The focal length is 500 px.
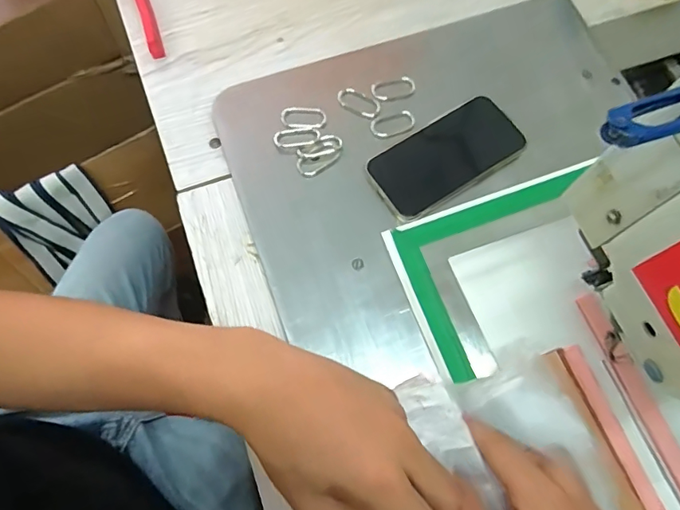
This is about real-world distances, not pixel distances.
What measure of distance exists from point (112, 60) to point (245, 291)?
2.985ft

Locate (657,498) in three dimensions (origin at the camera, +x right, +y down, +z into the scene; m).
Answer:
(0.236, 0.181, 0.383)

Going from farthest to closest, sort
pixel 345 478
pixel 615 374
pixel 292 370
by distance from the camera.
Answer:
pixel 615 374, pixel 292 370, pixel 345 478

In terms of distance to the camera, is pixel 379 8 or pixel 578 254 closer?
pixel 578 254

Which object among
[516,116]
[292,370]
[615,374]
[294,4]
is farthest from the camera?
[294,4]

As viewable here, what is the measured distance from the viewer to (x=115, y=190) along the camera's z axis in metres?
0.84

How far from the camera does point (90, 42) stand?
1.02 meters

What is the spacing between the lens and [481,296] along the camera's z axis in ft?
1.42

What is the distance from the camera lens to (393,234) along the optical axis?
45.3 cm

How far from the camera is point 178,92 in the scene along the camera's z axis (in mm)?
505

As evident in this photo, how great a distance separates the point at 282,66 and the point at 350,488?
1.386ft

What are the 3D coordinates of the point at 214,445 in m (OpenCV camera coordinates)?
(-0.123, 0.186, 0.479)

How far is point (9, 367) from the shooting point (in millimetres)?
310

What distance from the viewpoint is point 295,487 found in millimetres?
268

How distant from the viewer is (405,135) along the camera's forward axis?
0.48m

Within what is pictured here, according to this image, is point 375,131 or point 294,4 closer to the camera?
point 375,131

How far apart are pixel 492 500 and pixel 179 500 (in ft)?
0.94

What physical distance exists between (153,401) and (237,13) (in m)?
0.43

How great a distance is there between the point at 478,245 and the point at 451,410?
162 millimetres

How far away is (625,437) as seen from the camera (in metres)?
0.40

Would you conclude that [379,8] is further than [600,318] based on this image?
Yes

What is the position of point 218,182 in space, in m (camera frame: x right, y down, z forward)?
(-0.117, -0.070, 0.474)

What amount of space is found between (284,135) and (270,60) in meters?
0.10
